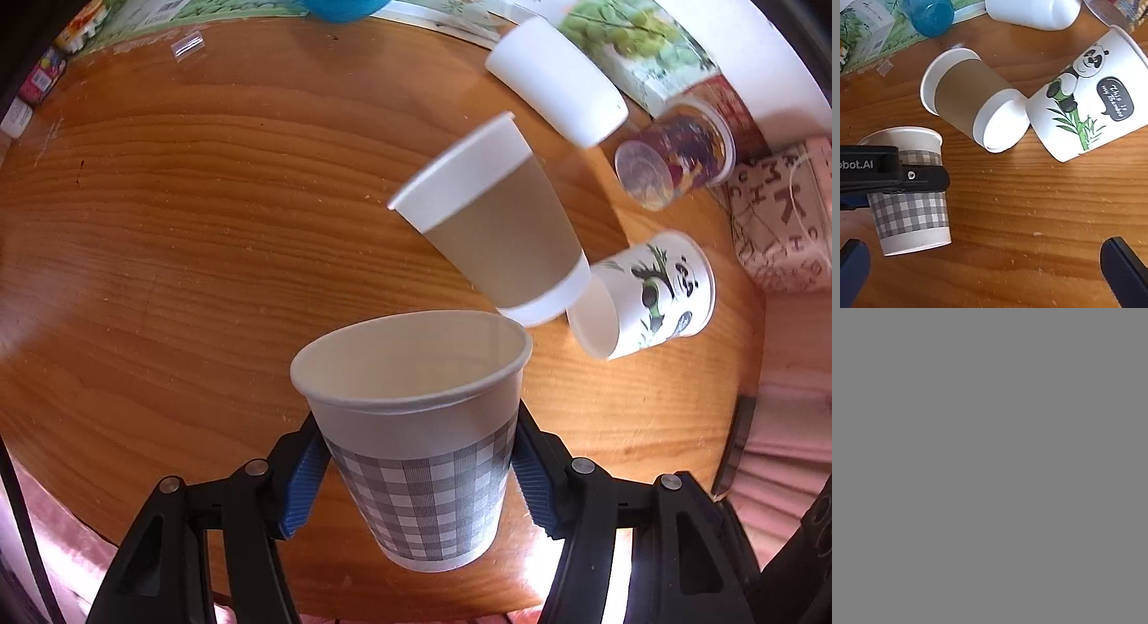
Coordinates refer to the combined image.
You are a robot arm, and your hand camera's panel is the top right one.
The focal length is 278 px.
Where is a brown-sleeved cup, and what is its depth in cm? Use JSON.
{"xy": [968, 96], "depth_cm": 20.6}
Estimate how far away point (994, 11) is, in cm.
26.8
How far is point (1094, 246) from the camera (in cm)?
17.4
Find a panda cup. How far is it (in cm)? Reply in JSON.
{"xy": [1099, 94], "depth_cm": 14.8}
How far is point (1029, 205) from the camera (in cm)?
21.1
